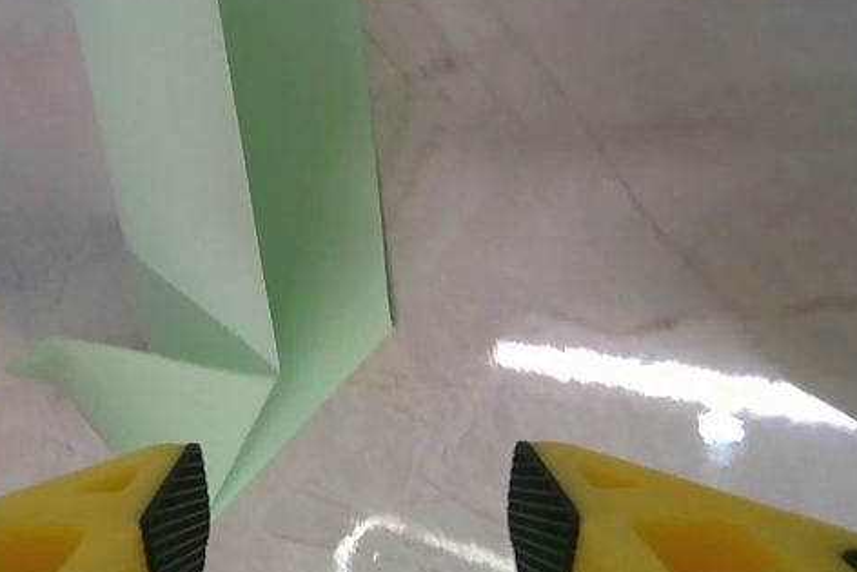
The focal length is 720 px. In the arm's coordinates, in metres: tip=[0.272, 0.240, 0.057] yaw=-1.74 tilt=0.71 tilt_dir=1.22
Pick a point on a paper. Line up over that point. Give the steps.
Paper: at (231, 89)
Where the gripper would land: (528, 336)
Error right in the image ≈ -0.074 m
Error up in the image ≈ 0.036 m
Image right, in the arm's axes = (cos(yaw), sin(yaw)) = (cos(-1.74), sin(-1.74)) = (-0.168, -0.986)
Image up, in the arm's axes = (-sin(yaw), cos(yaw)) = (0.986, -0.168)
Move = error right · image right + error up · image up = -0.074 · (-0.168, -0.986) + 0.036 · (0.986, -0.168) = (0.048, 0.067) m
New position = tip + move = (0.272, 0.240) + (0.048, 0.067) = (0.320, 0.307) m
Length of the move = √(0.048² + 0.067²) = 0.082 m
Lined up already (within 0.02 m)? 0.082 ≥ 0.02, so no
